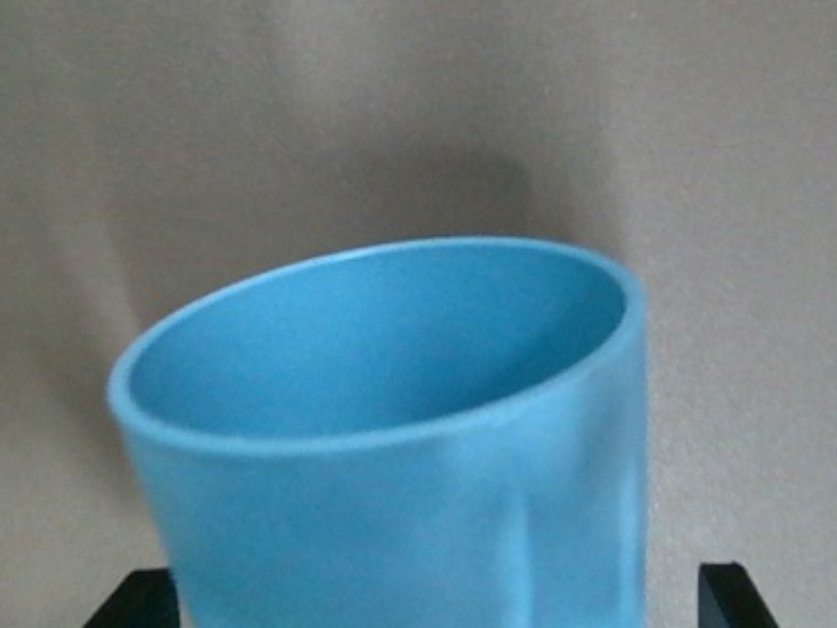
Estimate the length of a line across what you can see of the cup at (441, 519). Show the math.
Actual size: about 7.7 cm
Edge pixels: (155, 519), (642, 519)
Apparent size = 642 - 155 = 487 px
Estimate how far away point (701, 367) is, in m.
0.19
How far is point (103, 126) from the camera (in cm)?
16.3
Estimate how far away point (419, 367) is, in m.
0.17
